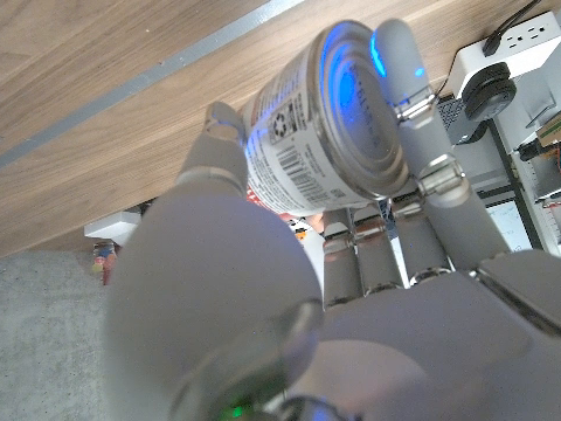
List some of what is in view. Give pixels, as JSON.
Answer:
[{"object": "can", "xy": [318, 129]}]

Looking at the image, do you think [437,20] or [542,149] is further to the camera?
[542,149]

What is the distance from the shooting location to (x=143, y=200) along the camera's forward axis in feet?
2.293

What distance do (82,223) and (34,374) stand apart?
51.9cm

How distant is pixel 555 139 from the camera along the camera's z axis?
1248 millimetres

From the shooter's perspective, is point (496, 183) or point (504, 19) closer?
point (504, 19)

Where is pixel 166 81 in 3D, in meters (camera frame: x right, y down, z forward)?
(-0.149, -0.158, 0.379)

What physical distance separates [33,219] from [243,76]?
0.623 meters

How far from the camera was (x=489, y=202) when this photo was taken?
165.5cm

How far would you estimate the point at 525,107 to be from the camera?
4.597 feet

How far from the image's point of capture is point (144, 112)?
0.426 m

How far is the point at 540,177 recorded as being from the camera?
5.208ft

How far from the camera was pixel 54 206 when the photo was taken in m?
0.642

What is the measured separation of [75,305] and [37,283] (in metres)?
0.136

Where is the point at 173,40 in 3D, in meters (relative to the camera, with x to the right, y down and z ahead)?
(-0.120, -0.180, 0.328)

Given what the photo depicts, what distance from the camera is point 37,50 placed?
12.58 inches

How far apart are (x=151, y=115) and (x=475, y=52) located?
1.714ft

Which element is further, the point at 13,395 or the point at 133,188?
the point at 13,395
